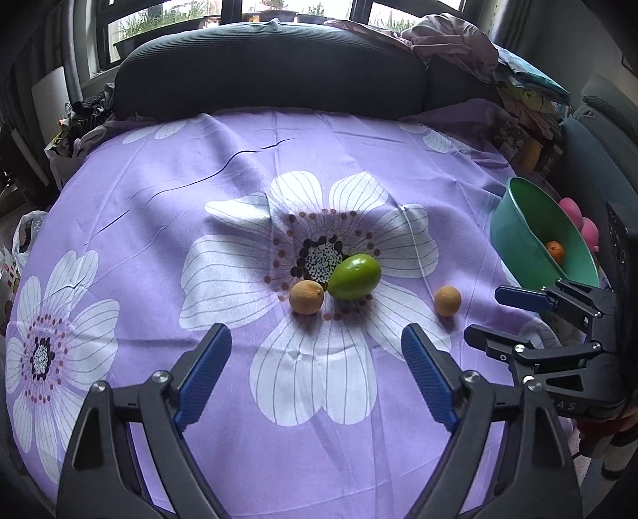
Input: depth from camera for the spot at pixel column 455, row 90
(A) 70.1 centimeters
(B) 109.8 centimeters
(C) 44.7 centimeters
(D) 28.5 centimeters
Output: C
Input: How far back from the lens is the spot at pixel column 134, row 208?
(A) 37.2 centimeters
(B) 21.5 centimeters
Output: B
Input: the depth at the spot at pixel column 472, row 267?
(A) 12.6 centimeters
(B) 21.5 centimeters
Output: B
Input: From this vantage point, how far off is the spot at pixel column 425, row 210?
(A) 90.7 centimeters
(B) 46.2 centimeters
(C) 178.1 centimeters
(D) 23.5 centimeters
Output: D
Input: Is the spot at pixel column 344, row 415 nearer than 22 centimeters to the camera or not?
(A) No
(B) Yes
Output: B
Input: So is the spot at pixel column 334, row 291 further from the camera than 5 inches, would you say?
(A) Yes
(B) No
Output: A
